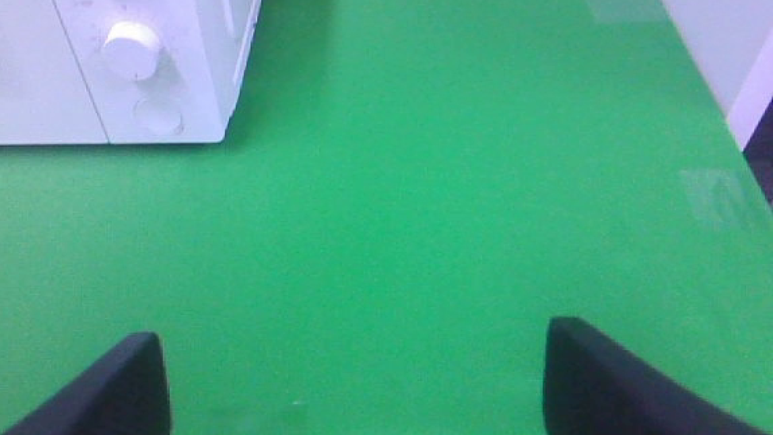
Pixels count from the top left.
**Question:** As a diptych made by cutting this image in two, which panel shows the round button seen at 158,113, left or right?
**Answer:** Left

**Question:** With pixel x growing to the right, is the round button seen at 158,113's x-coordinate smaller or larger than the gripper's in the camera image?
**Answer:** Smaller

**Question:** Hooking the microwave seen at 77,22 and towing it leftward across the picture would take it which way, toward the centre or away from the centre?
**Answer:** Away from the centre

